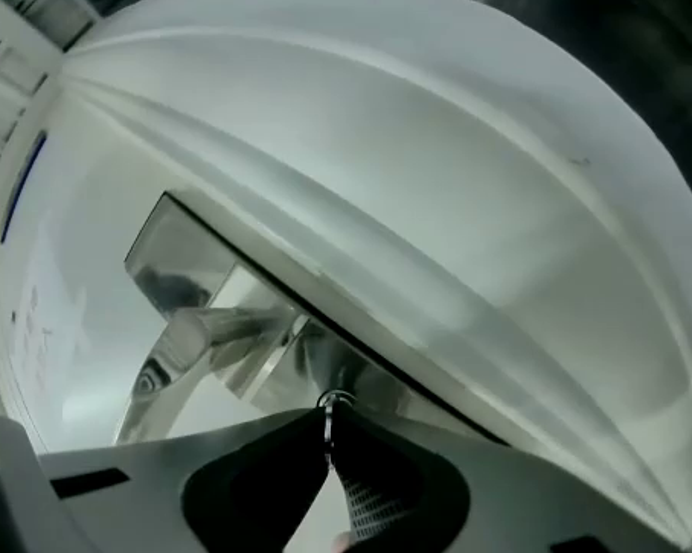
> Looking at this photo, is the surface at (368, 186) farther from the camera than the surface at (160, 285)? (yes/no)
no
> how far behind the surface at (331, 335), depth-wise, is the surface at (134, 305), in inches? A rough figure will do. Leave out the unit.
1
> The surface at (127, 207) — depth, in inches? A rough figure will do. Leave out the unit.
6
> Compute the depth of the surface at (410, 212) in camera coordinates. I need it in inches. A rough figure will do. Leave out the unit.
4
